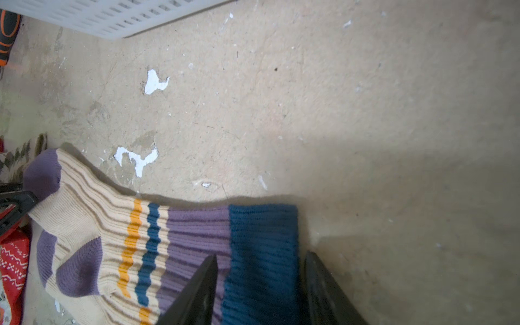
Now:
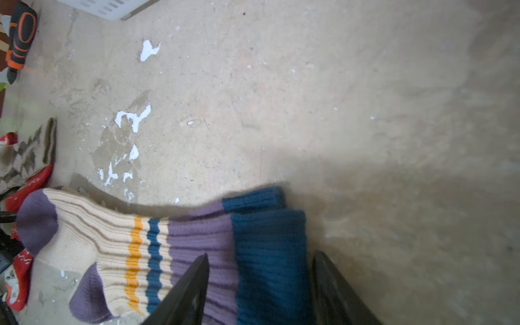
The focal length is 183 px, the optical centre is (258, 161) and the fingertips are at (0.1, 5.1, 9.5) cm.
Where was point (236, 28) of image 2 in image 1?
[265, 85]
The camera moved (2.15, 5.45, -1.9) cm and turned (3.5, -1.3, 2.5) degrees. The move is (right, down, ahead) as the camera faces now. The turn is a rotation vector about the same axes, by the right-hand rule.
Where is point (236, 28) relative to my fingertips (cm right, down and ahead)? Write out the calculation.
Same point in image 1: (265, 85)
Lens distortion: small
Without the rotation = (265, 85) rotated by (-3.5, 1.3, -2.5) degrees = (266, 97)
Shift in y = 97 - 28 = 69 px
Pixels from centre = 97 - 161 = -64 px
Depth = (focal length * move down - pixels from centre * move ahead) / shift = (183 * 5.45 - (-64) * (-1.9)) / 69 = (997.35 - 121.6) / 69 = 875.75 / 69 = 12.7 cm
Right of the camera: about -1.5 cm
Down from the camera: about -8.6 cm
Offset = (right, down, depth) - fingertips = (-1.5, -8.6, 12.7) - (0.1, 5.1, 9.5) = (-1.6, -13.7, 3.2) cm
Between the fingers? no
